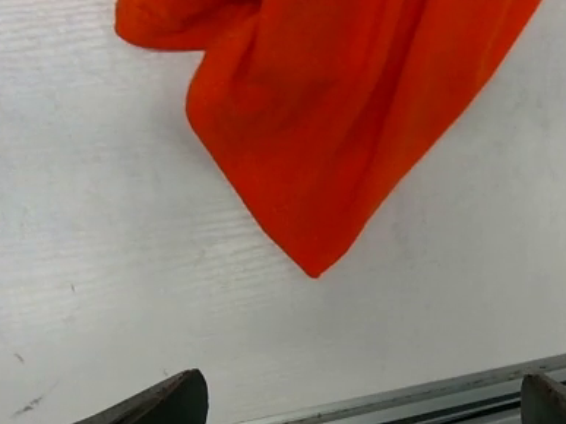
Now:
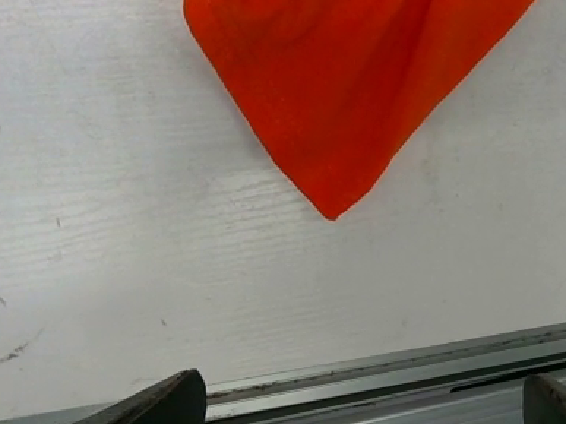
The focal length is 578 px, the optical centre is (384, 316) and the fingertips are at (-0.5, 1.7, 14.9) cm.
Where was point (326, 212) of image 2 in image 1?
[310, 271]
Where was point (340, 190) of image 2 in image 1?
[321, 251]
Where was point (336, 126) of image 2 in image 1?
[316, 197]
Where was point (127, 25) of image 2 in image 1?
[137, 121]
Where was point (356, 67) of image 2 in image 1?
[332, 148]
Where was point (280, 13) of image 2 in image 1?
[265, 110]
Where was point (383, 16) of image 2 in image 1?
[354, 107]
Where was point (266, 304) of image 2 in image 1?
[258, 354]
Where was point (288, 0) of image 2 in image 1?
[272, 100]
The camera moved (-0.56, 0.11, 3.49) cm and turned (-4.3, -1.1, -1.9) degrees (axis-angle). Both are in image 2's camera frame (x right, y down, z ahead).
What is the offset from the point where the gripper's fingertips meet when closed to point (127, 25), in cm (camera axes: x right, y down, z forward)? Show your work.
In image 1: (137, 121)
Lens distortion: small
Without the rotation = (137, 121) rotated by (4.3, 1.1, 1.9) degrees = (150, 65)
Shift in y = 65 - 25 = 40 px
Pixels from centre = 65 - 316 = -251 px
Depth = (focal length × move down - pixels from centre × move ahead) / shift = (578 × 0.11 - (-251) × 3.49) / 40 = (63.58 - (-875.99)) / 40 = 939.57 / 40 = 23.5 cm
Right of the camera ≈ -10.6 cm
Down from the camera ≈ -12.0 cm
From the fingertips = (right, down, depth) - fingertips = (-10.6, -12.0, 23.5) - (-0.5, 1.7, 14.9) = (-10.1, -13.7, 8.6) cm
Would closing now pinch that exact spot? no
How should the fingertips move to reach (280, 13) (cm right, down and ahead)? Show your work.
In image 1: (265, 110)
Lens distortion: small
Without the rotation = (265, 110) rotated by (4.3, 1.1, 1.9) degrees = (281, 57)
Shift in y = 57 - 13 = 44 px
Pixels from centre = 57 - 316 = -259 px
Depth = (focal length × move down - pixels from centre × move ahead) / shift = (578 × 0.11 - (-259) × 3.49) / 44 = (63.58 - (-903.91)) / 44 = 967.49 / 44 = 22.0 cm
Right of the camera ≈ -4.0 cm
Down from the camera ≈ -11.7 cm
From the fingertips = (right, down, depth) - fingertips = (-4.0, -11.7, 22.0) - (-0.5, 1.7, 14.9) = (-3.5, -13.4, 7.1) cm
Would closing now pinch that exact spot? no
